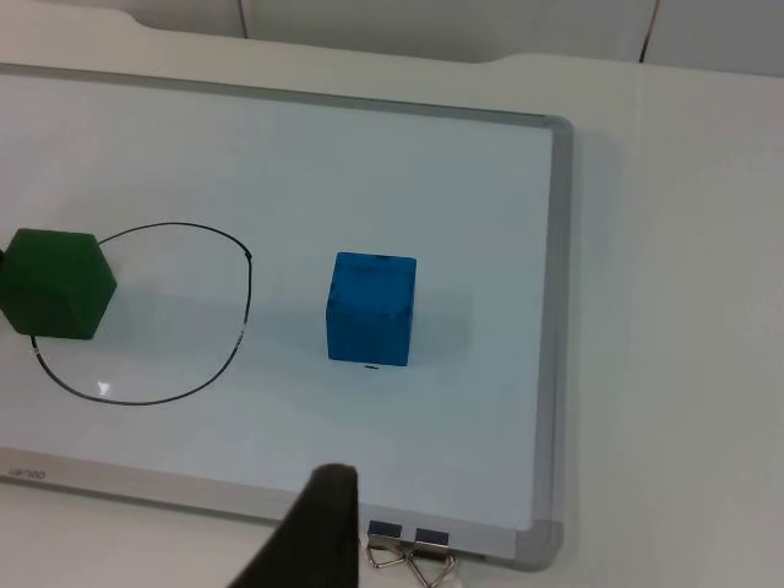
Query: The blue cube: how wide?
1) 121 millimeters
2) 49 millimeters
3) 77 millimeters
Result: 2) 49 millimeters
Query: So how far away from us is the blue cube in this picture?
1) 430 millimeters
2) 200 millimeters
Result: 1) 430 millimeters
